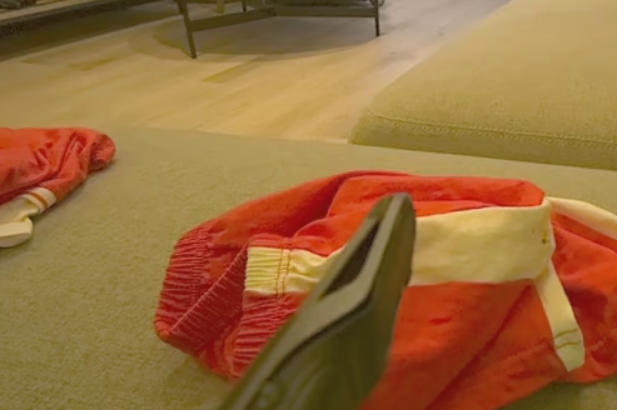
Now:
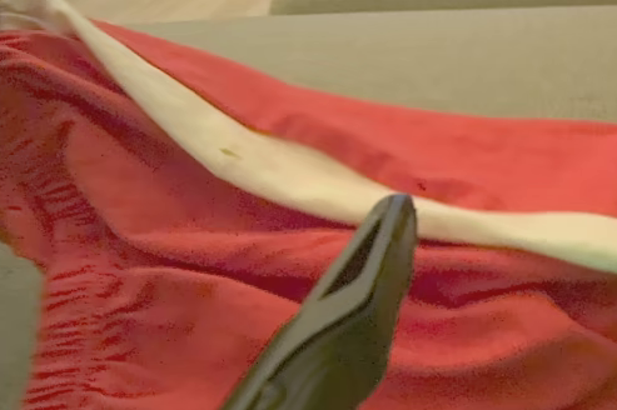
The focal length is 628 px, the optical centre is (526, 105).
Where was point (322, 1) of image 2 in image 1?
[398, 133]
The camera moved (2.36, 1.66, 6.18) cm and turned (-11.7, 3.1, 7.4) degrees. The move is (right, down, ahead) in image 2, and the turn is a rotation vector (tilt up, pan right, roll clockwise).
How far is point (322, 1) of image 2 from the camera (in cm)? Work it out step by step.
Same point in image 1: (398, 133)
Lens distortion: small
Without the rotation = (398, 133) rotated by (11.7, -3.1, -7.4) degrees = (357, 23)
Shift in x = 357 - 322 = 35 px
Pixels from centre = 357 - 526 = -169 px
Depth = (focal length × move right - pixels from centre × move ahead) / shift = (628 × 2.36 - (-169) × 6.18) / 35 = (1482.08 - (-1044.42)) / 35 = 2526.5 / 35 = 72.2 cm
